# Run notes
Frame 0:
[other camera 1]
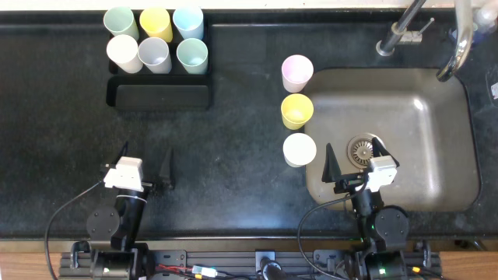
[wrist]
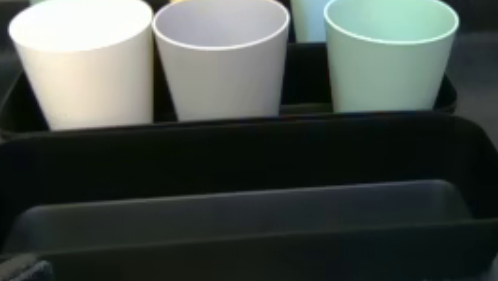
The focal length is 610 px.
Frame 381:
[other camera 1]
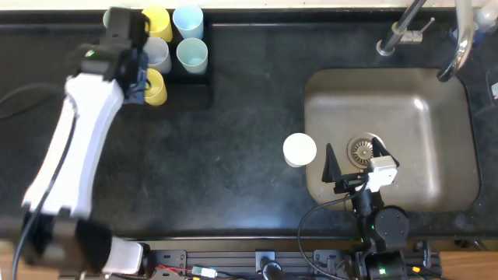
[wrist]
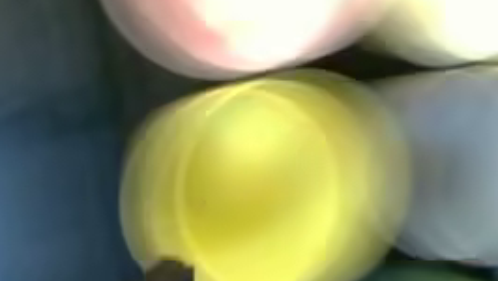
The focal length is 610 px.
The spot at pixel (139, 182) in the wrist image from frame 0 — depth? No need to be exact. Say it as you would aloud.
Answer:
thirty-three centimetres
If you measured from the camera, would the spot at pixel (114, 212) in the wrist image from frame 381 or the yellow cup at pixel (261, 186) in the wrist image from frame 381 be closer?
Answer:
the yellow cup at pixel (261, 186) in the wrist image from frame 381
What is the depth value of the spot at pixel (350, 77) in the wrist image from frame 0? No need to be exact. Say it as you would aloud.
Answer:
thirty-three centimetres
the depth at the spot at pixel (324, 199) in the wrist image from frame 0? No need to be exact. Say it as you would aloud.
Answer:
thirty-three centimetres
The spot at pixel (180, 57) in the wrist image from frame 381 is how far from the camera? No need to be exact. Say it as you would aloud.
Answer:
twenty-one centimetres
